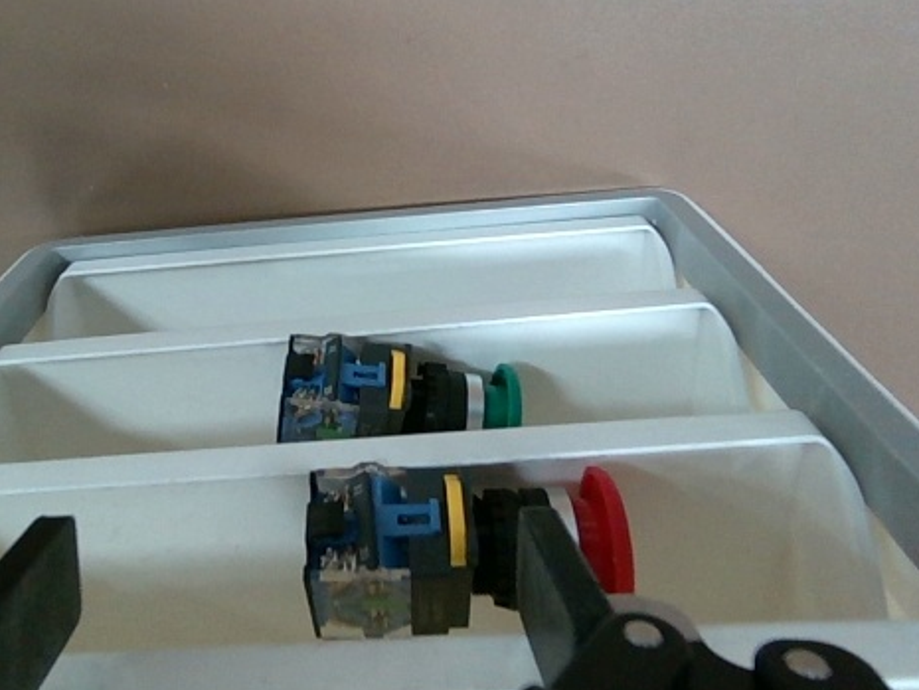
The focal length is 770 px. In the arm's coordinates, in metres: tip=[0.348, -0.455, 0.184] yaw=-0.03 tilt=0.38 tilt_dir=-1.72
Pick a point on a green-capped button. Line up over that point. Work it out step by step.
Green-capped button: at (394, 392)
Going straight down, the gripper lands at: (301, 531)
Error right in the picture ~ 0.021 m
Error up in the picture ~ -0.020 m (measured in the arm's xy plane; from this camera angle, the point appears above the landing spot)
Picture right, in the arm's axes = (cos(yaw), sin(yaw)) = (cos(-0.03), sin(-0.03)) = (1.000, -0.030)
Picture up, in the arm's axes = (-sin(yaw), cos(yaw)) = (0.030, 1.000)
Move = error right * picture right + error up * picture up = 0.021 * (1.000, -0.030) + (-0.020) * (0.030, 1.000) = (0.020, -0.021) m
New position = tip + move = (0.348, -0.455) + (0.020, -0.021) = (0.368, -0.476) m
Length of the move = sqrt(0.020**2 + (-0.021)**2) = 0.029 m
Lined up to begin with (within 0.02 m)? 0.029 >= 0.02, so no
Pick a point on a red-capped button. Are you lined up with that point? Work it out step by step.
Red-capped button: at (473, 552)
Going straight down, the gripper lands at: (301, 531)
Error right in the picture ~ 0.038 m
Error up in the picture ~ -0.013 m
Picture right, in the arm's axes = (cos(yaw), sin(yaw)) = (cos(-0.03), sin(-0.03)) = (1.000, -0.030)
Picture up, in the arm's axes = (-sin(yaw), cos(yaw)) = (0.030, 1.000)
Move = error right * picture right + error up * picture up = 0.038 * (1.000, -0.030) + (-0.013) * (0.030, 1.000) = (0.038, -0.014) m
New position = tip + move = (0.348, -0.455) + (0.038, -0.014) = (0.386, -0.469) m
Length of the move = sqrt(0.038**2 + (-0.014)**2) = 0.040 m
Lined up (within 0.02 m)? 0.040 >= 0.02, so no
